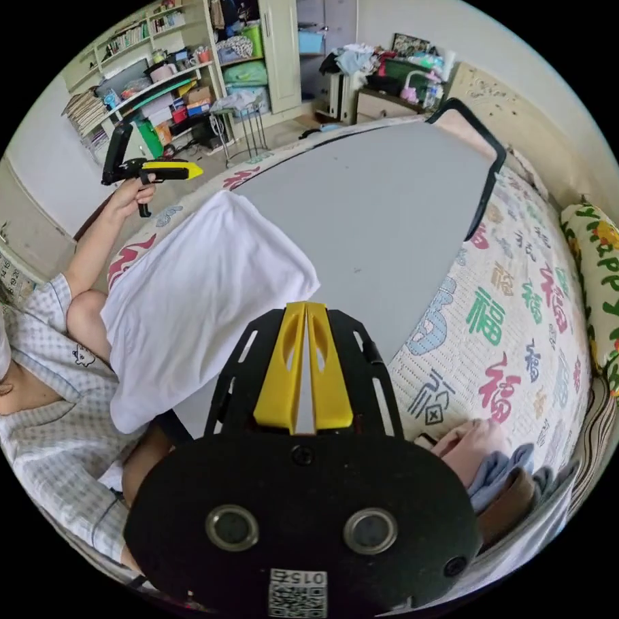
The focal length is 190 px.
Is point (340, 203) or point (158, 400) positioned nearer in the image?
point (158, 400)

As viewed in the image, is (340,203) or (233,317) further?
(340,203)

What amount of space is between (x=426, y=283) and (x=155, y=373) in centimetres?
53.7

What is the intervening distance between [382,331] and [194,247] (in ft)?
1.300

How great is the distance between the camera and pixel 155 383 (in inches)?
9.66

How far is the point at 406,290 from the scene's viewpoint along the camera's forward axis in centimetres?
34.2

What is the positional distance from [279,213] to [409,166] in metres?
0.522

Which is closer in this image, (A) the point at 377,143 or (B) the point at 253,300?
(B) the point at 253,300

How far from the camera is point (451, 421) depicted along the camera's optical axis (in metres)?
0.260

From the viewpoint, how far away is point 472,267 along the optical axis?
0.370 meters

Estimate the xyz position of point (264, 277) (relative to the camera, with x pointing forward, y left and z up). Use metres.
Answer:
(0.321, 0.077, 0.056)

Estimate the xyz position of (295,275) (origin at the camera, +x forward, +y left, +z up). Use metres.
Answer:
(0.332, 0.024, 0.059)

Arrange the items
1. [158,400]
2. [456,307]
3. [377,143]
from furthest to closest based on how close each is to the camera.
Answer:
[377,143], [456,307], [158,400]

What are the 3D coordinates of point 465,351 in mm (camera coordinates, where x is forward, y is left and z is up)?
(306, -315, -85)

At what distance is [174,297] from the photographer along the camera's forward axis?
0.299 m

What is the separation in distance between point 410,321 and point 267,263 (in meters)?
0.282

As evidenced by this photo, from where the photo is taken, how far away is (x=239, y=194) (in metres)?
0.448

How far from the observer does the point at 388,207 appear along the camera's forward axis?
423 millimetres

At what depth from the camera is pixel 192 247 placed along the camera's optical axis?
0.332 meters

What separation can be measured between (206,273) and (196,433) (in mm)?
286

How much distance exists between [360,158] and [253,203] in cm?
40.2

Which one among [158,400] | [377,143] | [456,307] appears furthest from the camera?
[377,143]

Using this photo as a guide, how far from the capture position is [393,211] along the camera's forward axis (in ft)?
1.367
